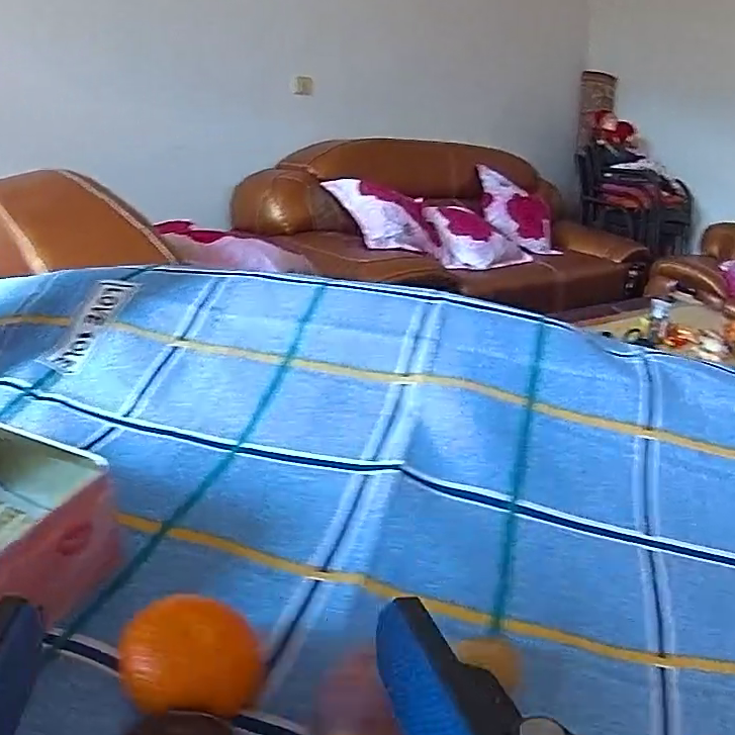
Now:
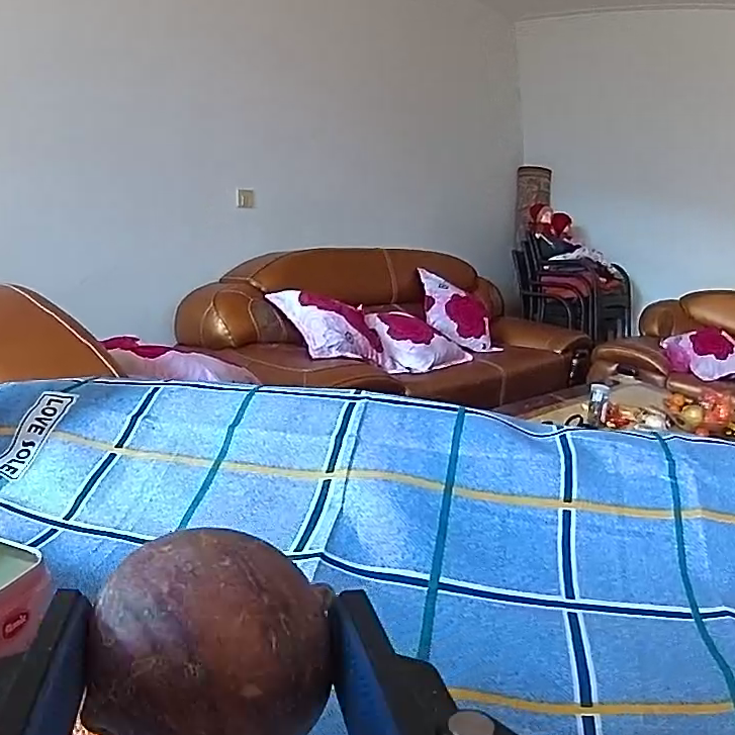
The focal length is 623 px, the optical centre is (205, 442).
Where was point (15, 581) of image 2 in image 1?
[80, 490]
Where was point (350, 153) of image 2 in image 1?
[411, 45]
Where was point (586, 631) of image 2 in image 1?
[664, 573]
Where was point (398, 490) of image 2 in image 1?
[480, 402]
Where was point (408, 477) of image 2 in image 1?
[490, 388]
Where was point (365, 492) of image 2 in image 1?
[444, 401]
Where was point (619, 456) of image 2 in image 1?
[700, 387]
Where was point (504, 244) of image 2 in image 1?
[566, 147]
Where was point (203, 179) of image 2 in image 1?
[259, 65]
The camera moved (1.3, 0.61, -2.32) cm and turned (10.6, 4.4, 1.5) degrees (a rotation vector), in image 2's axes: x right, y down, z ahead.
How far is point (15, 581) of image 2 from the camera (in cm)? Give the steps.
Same point in image 1: (80, 490)
Lens distortion: too large to triangulate
Depth by eye ≈ 24.8 cm
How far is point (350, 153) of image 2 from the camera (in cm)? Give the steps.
Same point in image 1: (411, 45)
Lens distortion: too large to triangulate
Depth by eye ≈ 299.7 cm
